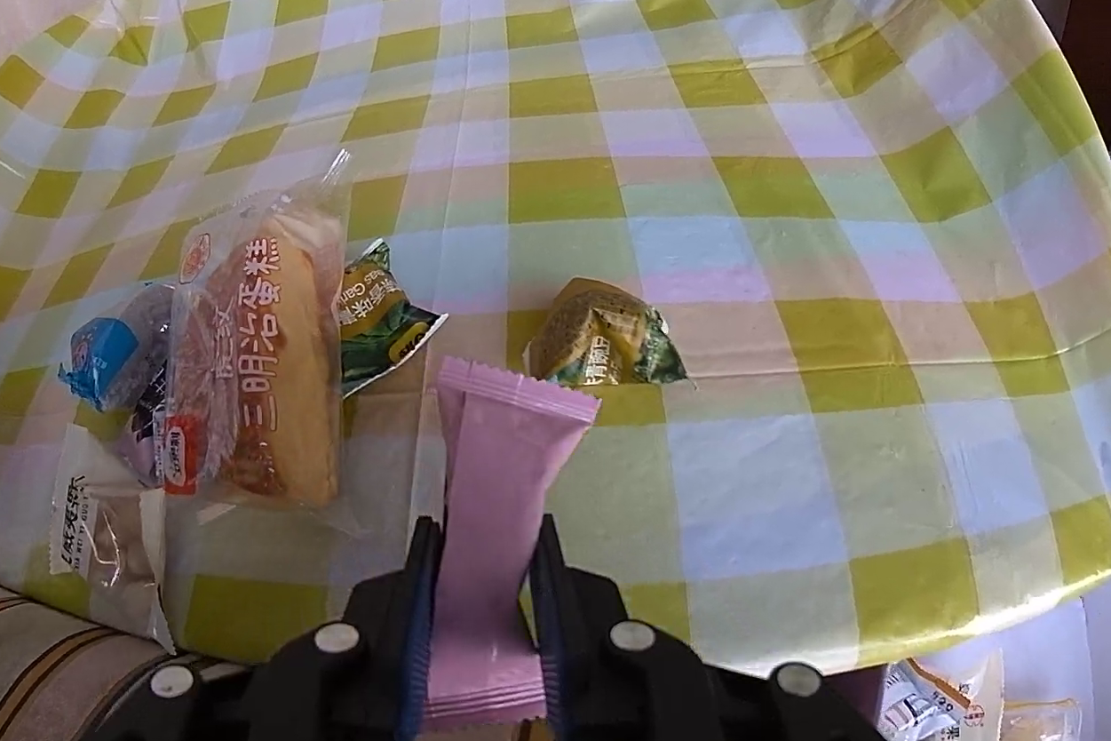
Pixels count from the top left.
Would a stick that only spans the distance from the camera to the yellow-green packet @ column 601, row 340 be long enough to touch the pink wafer packet @ column 495, row 491 from the camera?
Yes.

Does the yellow-green packet @ column 601, row 340 fall short of being as close to the camera as the pink wafer packet @ column 495, row 491?
Yes.

When the green packet @ column 379, row 314 and the yellow-green packet @ column 601, row 340 are slid together sideways, which edge of the yellow-green packet @ column 601, row 340 makes contact, right or left?
Left.

If the arm carries something sideways from the yellow-green packet @ column 601, row 340 to the green packet @ column 379, row 314, which direction does it move across the picture, left or right?
Left.

If the photo is rotated 90 degrees clockwise, which ends up farther right: the green packet @ column 379, row 314 or the pink wafer packet @ column 495, row 491?
The green packet.

